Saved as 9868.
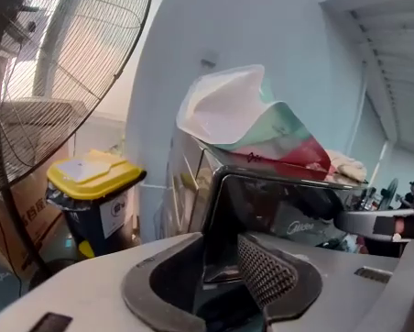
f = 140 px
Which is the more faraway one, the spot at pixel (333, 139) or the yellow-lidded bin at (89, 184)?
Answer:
The spot at pixel (333, 139)
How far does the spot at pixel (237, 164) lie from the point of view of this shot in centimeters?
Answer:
Approximately 9.7 cm
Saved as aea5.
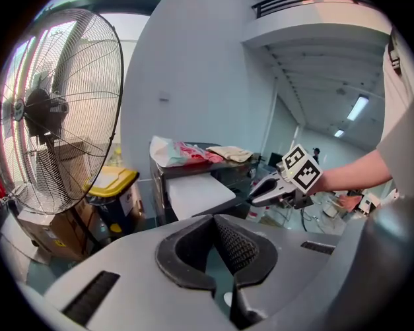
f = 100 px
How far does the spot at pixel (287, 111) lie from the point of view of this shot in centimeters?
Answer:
Approximately 246.8 cm
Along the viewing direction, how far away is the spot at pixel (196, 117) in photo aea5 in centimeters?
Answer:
Approximately 99.9 cm
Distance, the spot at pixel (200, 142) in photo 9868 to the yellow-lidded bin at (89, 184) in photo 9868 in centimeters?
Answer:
Approximately 54.2 cm
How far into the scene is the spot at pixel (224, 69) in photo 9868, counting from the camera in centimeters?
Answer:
Approximately 70.7 cm
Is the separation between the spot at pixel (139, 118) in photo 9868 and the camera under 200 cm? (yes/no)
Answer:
Yes
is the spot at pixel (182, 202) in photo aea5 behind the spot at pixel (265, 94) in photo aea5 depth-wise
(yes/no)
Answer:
No
